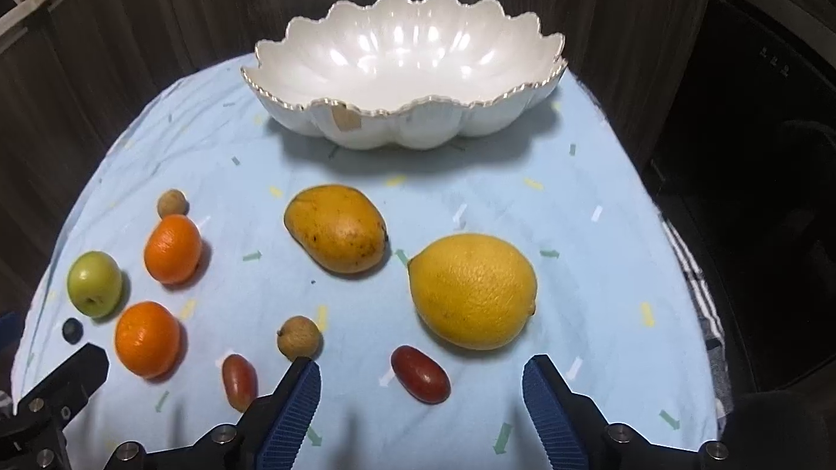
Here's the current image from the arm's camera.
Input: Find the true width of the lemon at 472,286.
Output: 5.8 cm
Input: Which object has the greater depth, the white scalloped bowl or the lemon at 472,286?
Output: The white scalloped bowl
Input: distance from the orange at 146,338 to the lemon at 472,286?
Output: 17.8 cm
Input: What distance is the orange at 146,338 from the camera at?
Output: 15.7 cm
